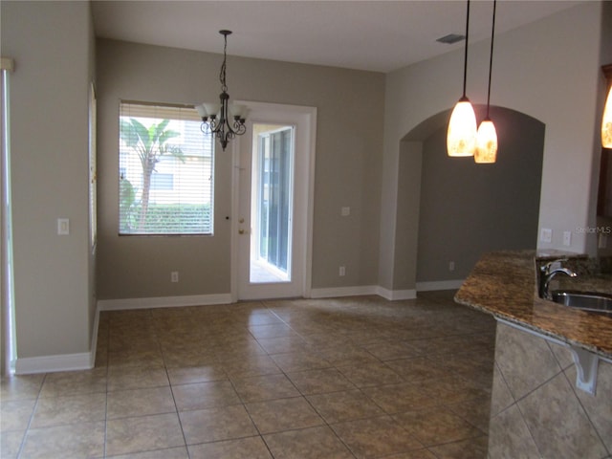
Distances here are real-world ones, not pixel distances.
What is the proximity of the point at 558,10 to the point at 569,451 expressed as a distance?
329 centimetres

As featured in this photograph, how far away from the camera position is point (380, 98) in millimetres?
6211

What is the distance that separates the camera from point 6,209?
3.48 metres

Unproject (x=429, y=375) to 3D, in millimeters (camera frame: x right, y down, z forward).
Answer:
(953, 1122, 3807)

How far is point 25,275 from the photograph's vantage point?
11.5 ft

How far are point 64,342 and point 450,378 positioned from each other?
9.51 ft

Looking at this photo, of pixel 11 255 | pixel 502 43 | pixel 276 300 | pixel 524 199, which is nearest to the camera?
pixel 11 255

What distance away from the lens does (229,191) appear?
18.5 feet

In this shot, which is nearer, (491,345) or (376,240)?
(491,345)

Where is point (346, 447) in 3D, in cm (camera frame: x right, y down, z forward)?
(23, 121, 275)

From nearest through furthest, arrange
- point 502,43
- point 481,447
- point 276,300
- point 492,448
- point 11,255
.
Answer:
point 492,448
point 481,447
point 11,255
point 502,43
point 276,300

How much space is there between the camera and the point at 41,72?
345cm

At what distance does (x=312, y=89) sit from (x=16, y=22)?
3.25m

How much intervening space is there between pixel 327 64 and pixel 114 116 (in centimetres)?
247

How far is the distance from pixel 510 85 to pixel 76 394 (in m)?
4.13

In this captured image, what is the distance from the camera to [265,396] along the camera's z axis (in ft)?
11.0

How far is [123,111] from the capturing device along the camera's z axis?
5.20m

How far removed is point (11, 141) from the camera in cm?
342

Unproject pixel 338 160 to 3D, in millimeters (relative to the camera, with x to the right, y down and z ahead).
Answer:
(394, -852, 6082)

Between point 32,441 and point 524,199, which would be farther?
point 524,199

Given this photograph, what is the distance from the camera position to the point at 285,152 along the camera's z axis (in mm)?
6047

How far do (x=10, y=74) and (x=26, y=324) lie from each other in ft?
5.74

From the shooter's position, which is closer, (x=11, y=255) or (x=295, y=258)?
(x=11, y=255)
